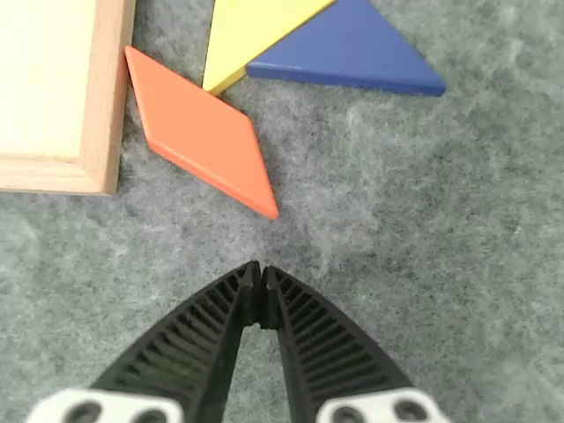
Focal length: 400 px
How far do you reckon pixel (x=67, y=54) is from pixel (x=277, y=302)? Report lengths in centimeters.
About 11.1 cm.
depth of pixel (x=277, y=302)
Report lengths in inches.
About 4.4 in.
